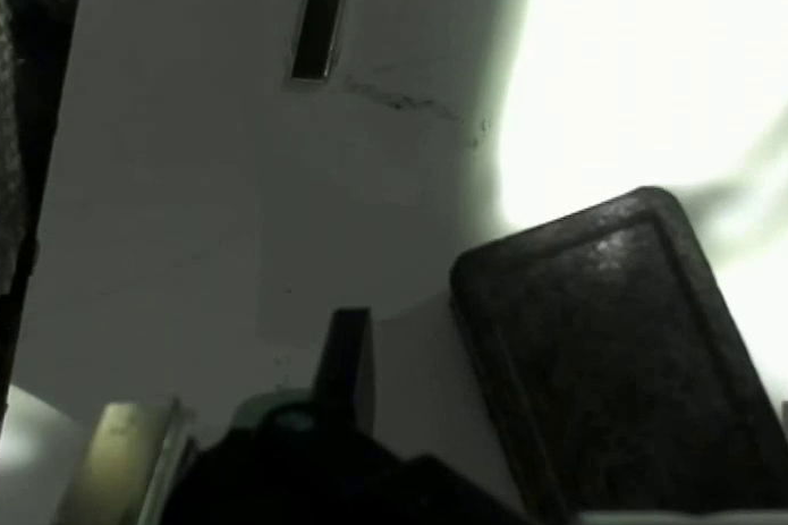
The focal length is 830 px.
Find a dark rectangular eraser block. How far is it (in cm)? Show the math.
Position in the image: (638, 429)
Endpoints: (497, 434), (741, 341)
Size in the image = sqrt((741 - 497)^2 + (434 - 341)^2) = 261 px
Physical size ≈ 5.5 cm
Distance from the camera = focal length * physical size / size in the image = 830 * 5.5 / 261 = 17.5 cm
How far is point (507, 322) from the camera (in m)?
0.187
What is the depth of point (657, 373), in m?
0.176
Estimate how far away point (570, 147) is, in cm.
20.6
